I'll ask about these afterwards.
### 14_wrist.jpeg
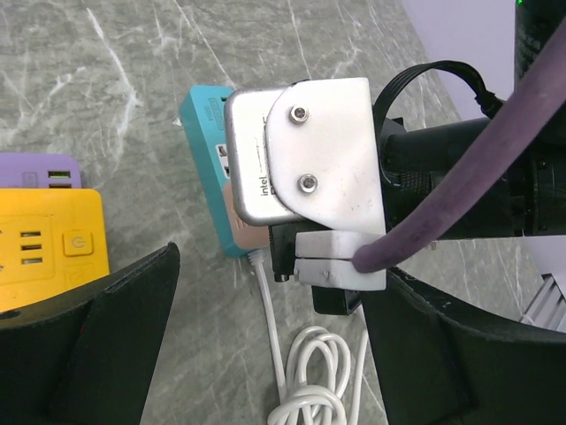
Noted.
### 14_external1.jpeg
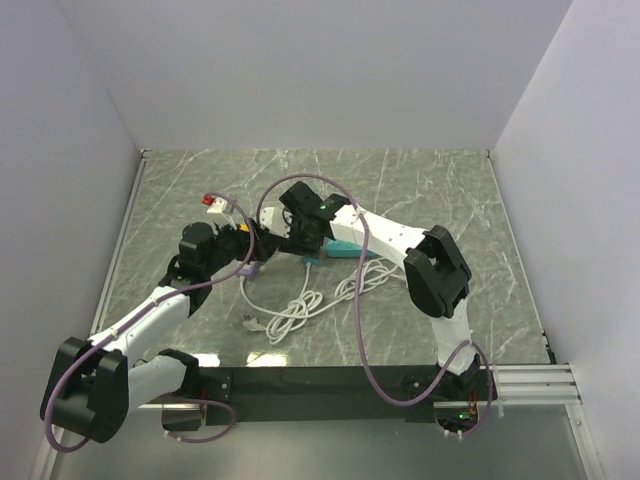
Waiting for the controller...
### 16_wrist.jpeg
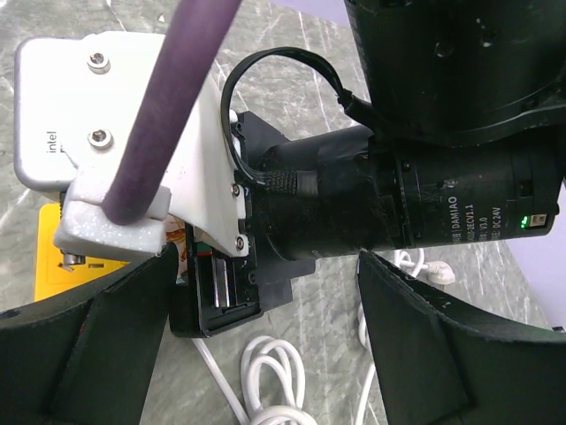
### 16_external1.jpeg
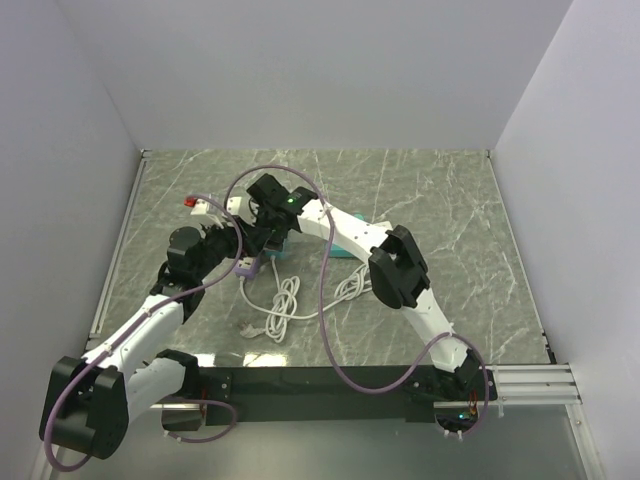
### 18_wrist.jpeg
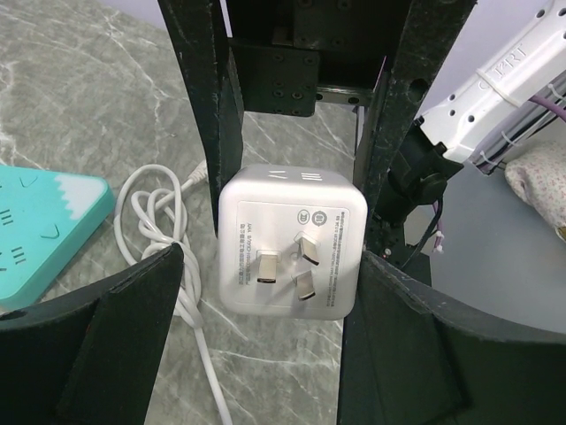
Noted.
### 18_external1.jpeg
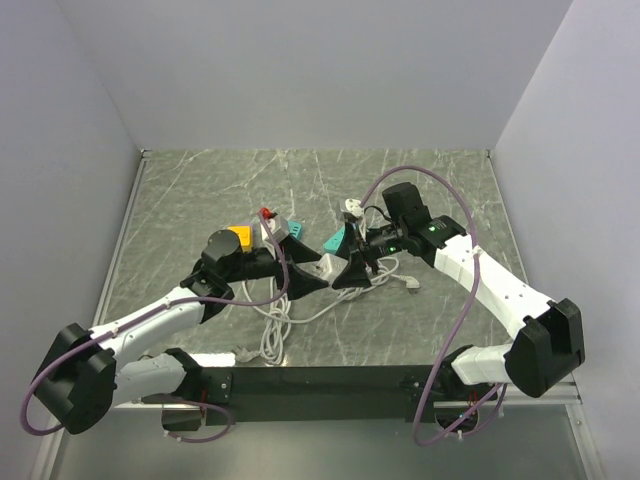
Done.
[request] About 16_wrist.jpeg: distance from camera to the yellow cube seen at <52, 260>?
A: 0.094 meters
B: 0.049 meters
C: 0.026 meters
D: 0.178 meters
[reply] D
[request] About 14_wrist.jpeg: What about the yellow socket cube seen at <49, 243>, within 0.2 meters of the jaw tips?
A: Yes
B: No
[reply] A
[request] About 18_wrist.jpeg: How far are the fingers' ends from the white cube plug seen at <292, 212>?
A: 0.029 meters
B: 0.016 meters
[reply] A
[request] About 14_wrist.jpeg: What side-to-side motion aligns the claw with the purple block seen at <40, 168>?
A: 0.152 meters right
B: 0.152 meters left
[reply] B
